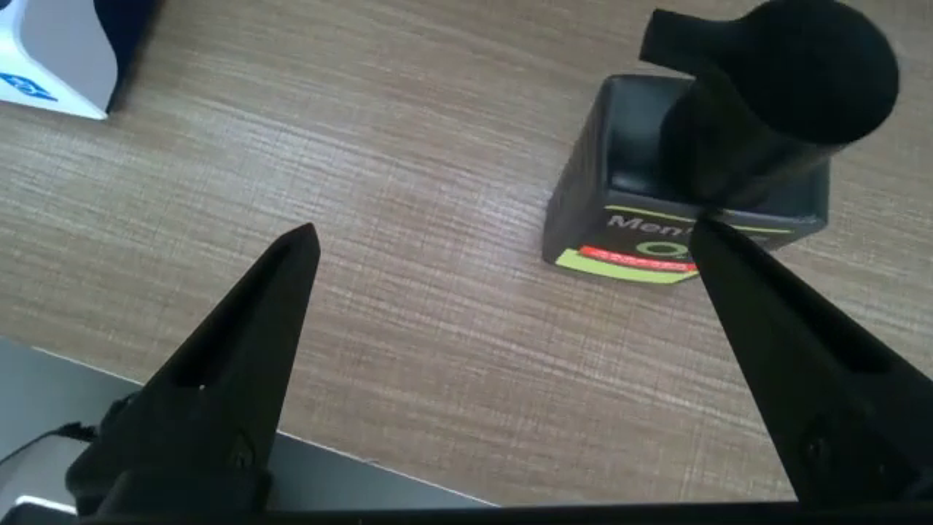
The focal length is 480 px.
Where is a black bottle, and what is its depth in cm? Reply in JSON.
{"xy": [715, 143], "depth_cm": 9.9}
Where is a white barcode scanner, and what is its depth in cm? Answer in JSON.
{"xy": [69, 38], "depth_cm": 20.6}
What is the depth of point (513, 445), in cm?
20.6
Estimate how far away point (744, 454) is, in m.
0.20
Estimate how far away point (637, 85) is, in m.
0.12
